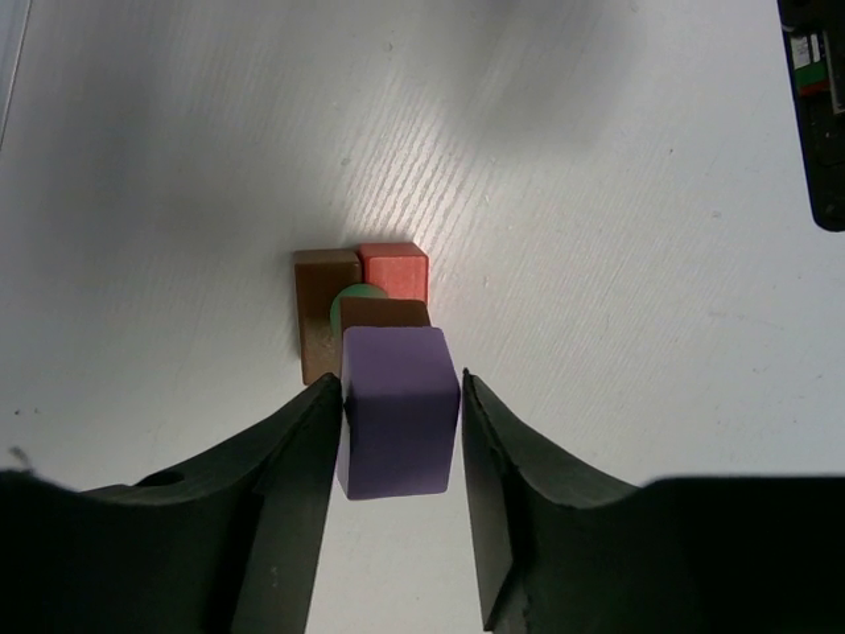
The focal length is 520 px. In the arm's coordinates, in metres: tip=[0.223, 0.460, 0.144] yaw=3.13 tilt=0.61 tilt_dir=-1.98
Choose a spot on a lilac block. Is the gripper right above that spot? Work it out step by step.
Lilac block: pixel (400, 382)
Where the gripper would land: (401, 382)
Error right in the picture ≈ -0.003 m
Error up in the picture ≈ 0.005 m
Picture right, in the arm's axes = (cos(yaw), sin(yaw)) = (cos(3.13), sin(3.13)) = (-1.000, 0.012)
Picture up, in the arm's axes = (-sin(yaw), cos(yaw)) = (-0.012, -1.000)
Move = error right × picture right + error up × picture up = -0.003 × (-1.000, 0.012) + 0.005 × (-0.012, -1.000) = (0.003, -0.005) m
Goal = tip + move = (0.223, 0.460) + (0.003, -0.005) = (0.226, 0.455) m
Length of the move = √(0.003² + (-0.005)²) = 0.006 m
Lined up (within 0.02 m)? 0.006 < 0.02, so yes
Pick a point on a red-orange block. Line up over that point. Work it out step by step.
Red-orange block: pixel (394, 264)
Where the gripper would land: (401, 382)
Error right in the picture ≈ 0.018 m
Error up in the picture ≈ 0.013 m
Picture right, in the arm's axes = (cos(yaw), sin(yaw)) = (cos(3.13), sin(3.13)) = (-1.000, 0.012)
Picture up, in the arm's axes = (-sin(yaw), cos(yaw)) = (-0.012, -1.000)
Move = error right × picture right + error up × picture up = 0.018 × (-1.000, 0.012) + 0.013 × (-0.012, -1.000) = (-0.018, -0.013) m
Goal = tip + move = (0.223, 0.460) + (-0.018, -0.013) = (0.205, 0.447) m
Length of the move = √((-0.018)² + (-0.013)²) = 0.022 m
Lined up before the move (within 0.02 m)? 0.022 ≥ 0.02, so no
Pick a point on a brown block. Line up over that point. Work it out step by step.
Brown block: pixel (359, 311)
Where the gripper would land: (401, 382)
Error right in the picture ≈ -0.007 m
Error up in the picture ≈ 0.013 m
Picture right, in the arm's axes = (cos(yaw), sin(yaw)) = (cos(3.13), sin(3.13)) = (-1.000, 0.012)
Picture up, in the arm's axes = (-sin(yaw), cos(yaw)) = (-0.012, -1.000)
Move = error right × picture right + error up × picture up = -0.007 × (-1.000, 0.012) + 0.013 × (-0.012, -1.000) = (0.007, -0.013) m
Goal = tip + move = (0.223, 0.460) + (0.007, -0.013) = (0.230, 0.447) m
Length of the move = √(0.007² + (-0.013)²) = 0.015 m
Lined up before the move (within 0.02 m)? 0.015 < 0.02, so yes
